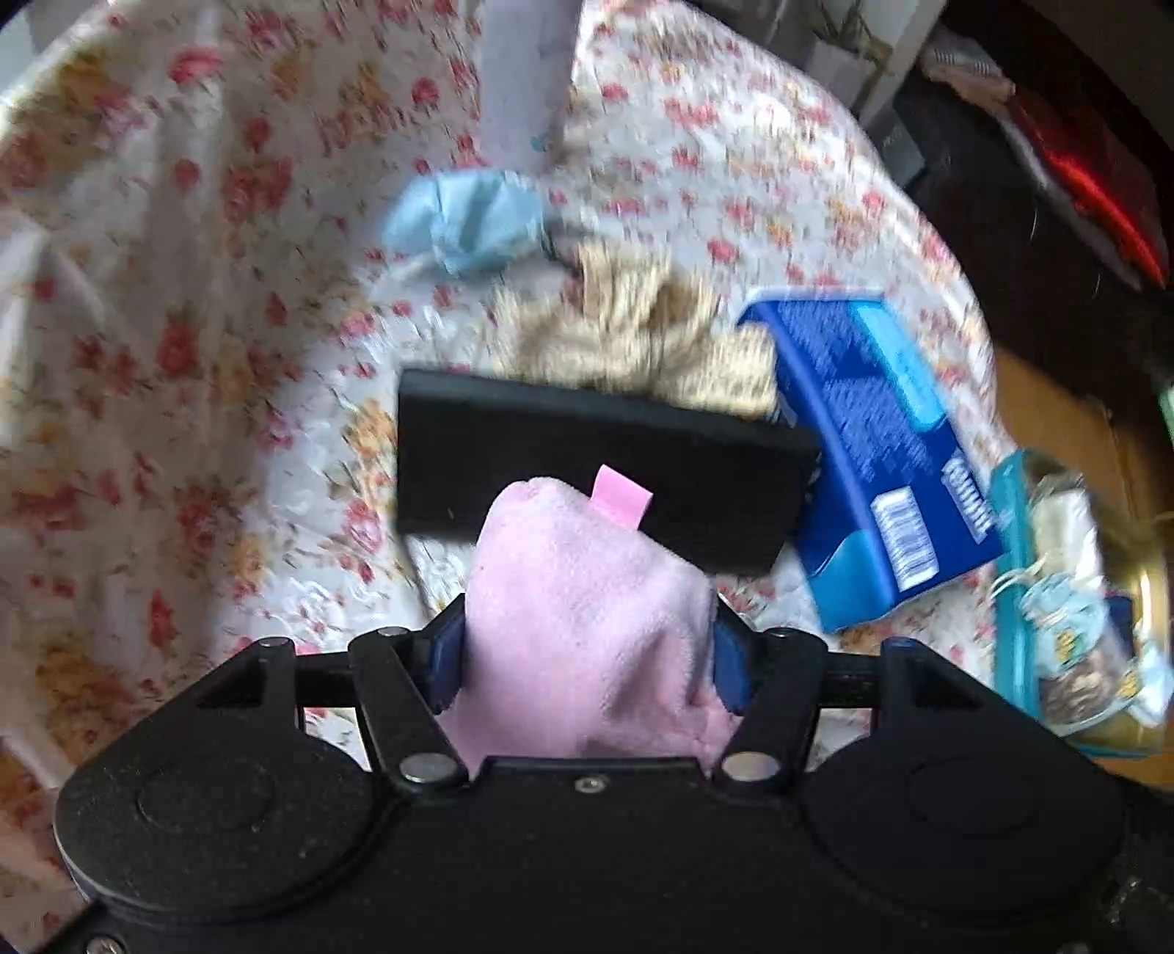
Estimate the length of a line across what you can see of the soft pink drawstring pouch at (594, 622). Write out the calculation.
True size ≈ 5.8 cm
Edges: (467, 625), (715, 621)
Size in pixels = √((715 - 467)² + (625 - 621)²) = 248 px
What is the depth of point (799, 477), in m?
0.198
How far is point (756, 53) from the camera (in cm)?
51.3
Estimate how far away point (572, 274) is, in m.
0.176
